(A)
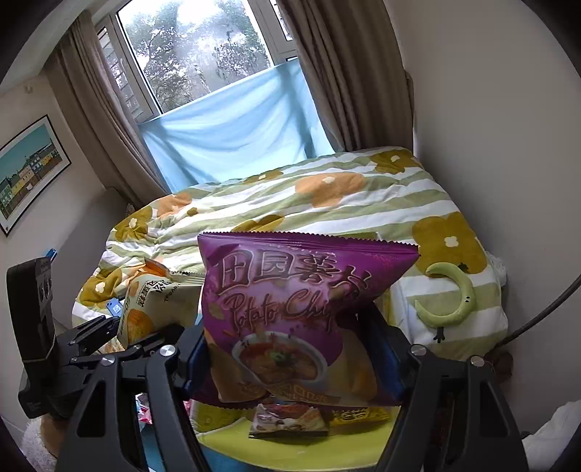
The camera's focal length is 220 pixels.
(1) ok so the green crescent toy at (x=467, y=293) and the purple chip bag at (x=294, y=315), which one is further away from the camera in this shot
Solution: the green crescent toy
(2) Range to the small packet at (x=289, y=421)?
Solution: 0.220 m
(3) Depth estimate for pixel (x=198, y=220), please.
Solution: 1.049 m
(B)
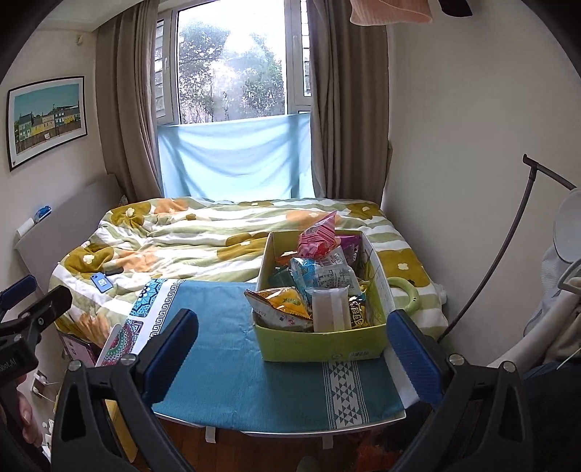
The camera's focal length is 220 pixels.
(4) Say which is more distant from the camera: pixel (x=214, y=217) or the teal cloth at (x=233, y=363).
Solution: pixel (x=214, y=217)
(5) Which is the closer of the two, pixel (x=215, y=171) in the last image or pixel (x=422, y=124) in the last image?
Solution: pixel (x=422, y=124) in the last image
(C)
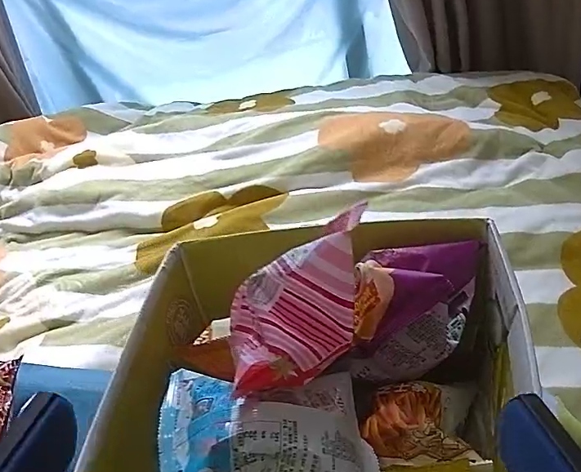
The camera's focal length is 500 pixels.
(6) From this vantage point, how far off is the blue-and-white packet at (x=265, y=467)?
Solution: 0.231 m
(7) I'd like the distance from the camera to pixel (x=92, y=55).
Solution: 1.490 m
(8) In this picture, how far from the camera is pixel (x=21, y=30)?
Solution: 1.431 m
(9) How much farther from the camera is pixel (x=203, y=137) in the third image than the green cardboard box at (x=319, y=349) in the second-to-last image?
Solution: 0.763 m
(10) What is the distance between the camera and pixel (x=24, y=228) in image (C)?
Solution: 1.053 m
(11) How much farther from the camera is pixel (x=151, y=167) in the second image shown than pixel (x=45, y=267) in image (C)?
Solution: 0.429 m
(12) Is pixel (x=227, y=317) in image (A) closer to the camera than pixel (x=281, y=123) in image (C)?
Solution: yes
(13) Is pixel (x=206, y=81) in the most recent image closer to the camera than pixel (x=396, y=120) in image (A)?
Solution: no
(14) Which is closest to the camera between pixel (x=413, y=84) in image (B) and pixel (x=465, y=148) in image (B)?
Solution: pixel (x=465, y=148) in image (B)
